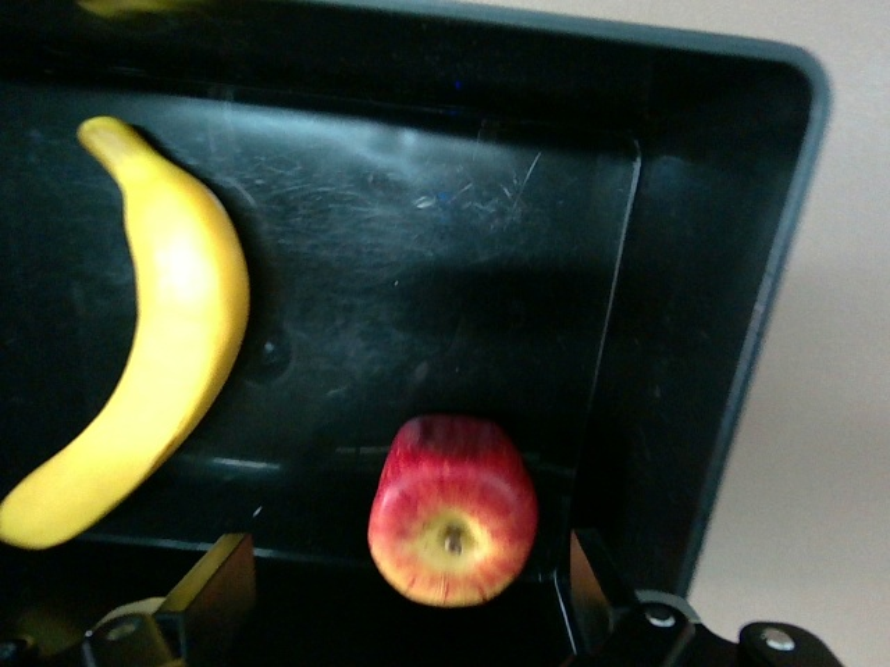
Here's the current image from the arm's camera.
After mirroring the image top-to-bottom, which would appear higher, the apple at (x=452, y=527) or the banana at (x=192, y=291)? Format: JSON
Answer: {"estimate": "the apple"}
If the apple at (x=452, y=527) tows the banana at (x=192, y=291) behind it, which way is the pair heading in the image, left or right? Format: JSON
Answer: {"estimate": "right"}
Moving from the banana at (x=192, y=291) to the apple at (x=452, y=527), does the horizontal pixel coordinate increase? Format: JSON
Answer: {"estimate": "yes"}
